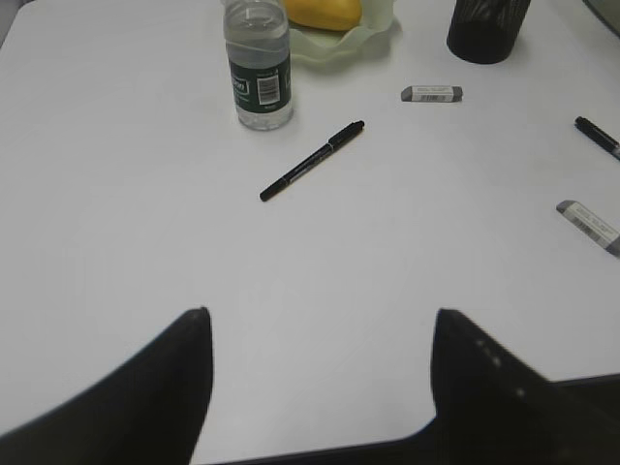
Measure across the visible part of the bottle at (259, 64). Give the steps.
True size: about 5.6 cm
Opposite edges: (230, 66), (290, 63)
Size in pixels = sqrt((290 - 230)^2 + (66 - 63)^2) = 60 px
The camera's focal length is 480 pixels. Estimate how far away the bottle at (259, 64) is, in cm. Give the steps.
Distance from the camera = focal length * true size / size in pixels = 480 * 5.6 / 60 = 44.8 cm
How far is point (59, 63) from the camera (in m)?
0.57
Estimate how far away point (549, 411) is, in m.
0.07
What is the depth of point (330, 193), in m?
0.45
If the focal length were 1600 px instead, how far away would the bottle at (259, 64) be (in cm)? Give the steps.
Distance from the camera = focal length * true size / size in pixels = 1600 * 5.6 / 60 = 149.3 cm
